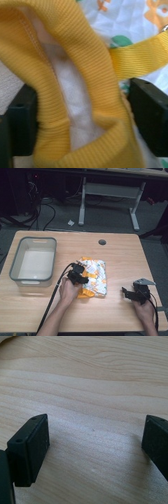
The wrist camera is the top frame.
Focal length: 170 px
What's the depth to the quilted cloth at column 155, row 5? 120 millimetres
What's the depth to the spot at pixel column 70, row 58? 86 millimetres
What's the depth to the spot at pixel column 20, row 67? 78 millimetres
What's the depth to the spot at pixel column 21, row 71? 79 millimetres
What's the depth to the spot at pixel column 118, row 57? 95 millimetres
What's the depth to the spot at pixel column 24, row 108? 66 millimetres
